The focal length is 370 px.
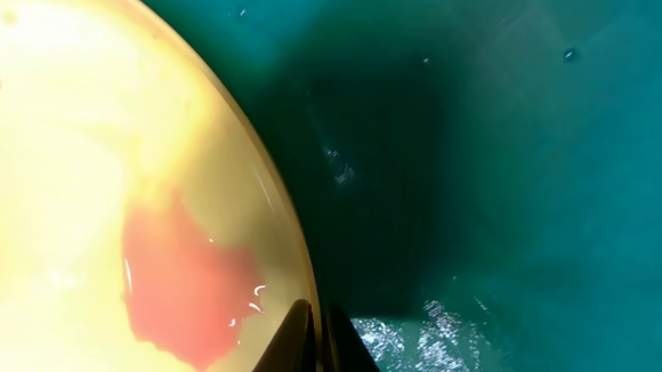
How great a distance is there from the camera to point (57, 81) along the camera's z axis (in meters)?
0.099

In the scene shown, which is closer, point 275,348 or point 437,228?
point 275,348

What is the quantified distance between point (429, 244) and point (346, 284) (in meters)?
0.024

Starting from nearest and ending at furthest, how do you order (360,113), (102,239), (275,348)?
(275,348)
(360,113)
(102,239)

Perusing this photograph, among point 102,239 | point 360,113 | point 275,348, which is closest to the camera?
point 275,348

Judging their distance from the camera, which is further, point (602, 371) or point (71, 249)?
point (71, 249)

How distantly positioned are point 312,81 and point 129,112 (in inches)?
2.00

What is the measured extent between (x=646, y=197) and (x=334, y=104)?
71mm

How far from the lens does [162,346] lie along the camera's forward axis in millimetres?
113

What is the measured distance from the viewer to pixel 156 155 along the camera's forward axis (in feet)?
0.325

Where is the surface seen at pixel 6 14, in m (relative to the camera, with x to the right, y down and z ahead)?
(-0.090, -0.047, 0.098)

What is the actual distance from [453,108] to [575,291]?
52mm

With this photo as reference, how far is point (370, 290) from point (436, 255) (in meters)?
0.020

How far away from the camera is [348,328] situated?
77 millimetres

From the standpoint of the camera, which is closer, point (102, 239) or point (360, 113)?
point (360, 113)

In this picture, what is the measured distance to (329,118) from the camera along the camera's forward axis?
0.296 ft

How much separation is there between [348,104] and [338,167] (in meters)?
0.015

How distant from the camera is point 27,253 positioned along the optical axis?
4.54 inches

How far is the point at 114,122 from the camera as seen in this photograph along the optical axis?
9.9 cm

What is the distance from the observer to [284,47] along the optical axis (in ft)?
0.289

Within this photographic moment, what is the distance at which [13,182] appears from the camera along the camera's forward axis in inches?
4.35

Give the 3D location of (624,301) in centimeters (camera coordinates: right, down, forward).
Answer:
(6.7, 2.7, 8.7)

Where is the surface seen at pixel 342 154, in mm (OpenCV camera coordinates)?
(3, -8, 91)
